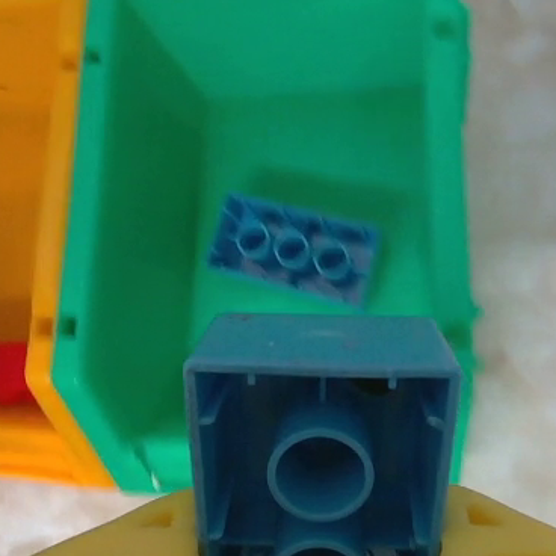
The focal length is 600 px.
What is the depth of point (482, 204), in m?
0.238
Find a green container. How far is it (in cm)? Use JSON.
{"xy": [290, 73], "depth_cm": 24.3}
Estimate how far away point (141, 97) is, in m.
0.210
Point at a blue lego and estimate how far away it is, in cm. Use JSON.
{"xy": [324, 414], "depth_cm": 7.1}
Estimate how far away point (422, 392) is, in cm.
7.2
